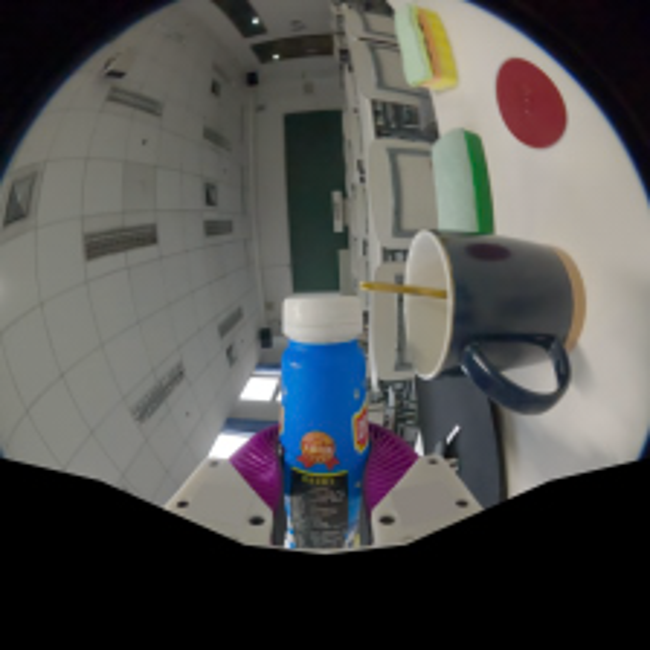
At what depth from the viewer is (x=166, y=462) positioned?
2202mm

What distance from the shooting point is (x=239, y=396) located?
467.3 centimetres

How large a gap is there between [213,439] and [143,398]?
68.48 inches

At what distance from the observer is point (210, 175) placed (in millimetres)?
3355

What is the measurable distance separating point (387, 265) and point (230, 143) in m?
5.06

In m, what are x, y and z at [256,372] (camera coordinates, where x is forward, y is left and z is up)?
(5.633, 1.577, -1.124)

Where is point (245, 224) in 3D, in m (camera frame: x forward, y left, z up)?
(5.078, 1.755, 2.169)

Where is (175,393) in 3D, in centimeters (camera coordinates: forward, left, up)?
(267.1, 185.9, -85.9)

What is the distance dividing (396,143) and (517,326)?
92.2cm

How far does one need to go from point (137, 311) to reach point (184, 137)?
2.51 metres

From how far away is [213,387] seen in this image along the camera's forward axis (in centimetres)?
368.5

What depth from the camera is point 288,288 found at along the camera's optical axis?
6.07m

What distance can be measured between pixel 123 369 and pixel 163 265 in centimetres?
133.2

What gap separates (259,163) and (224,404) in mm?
5291

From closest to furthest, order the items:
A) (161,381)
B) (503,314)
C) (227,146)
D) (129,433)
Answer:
1. (503,314)
2. (129,433)
3. (161,381)
4. (227,146)

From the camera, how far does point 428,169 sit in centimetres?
74.9

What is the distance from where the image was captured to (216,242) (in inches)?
150.82

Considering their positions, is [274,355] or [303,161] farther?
[274,355]

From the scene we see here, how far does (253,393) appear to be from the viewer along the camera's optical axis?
16.478ft

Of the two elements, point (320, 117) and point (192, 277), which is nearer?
point (192, 277)

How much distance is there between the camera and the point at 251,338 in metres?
5.53

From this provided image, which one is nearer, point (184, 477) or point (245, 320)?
point (184, 477)

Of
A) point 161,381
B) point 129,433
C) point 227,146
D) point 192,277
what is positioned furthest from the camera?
point 227,146
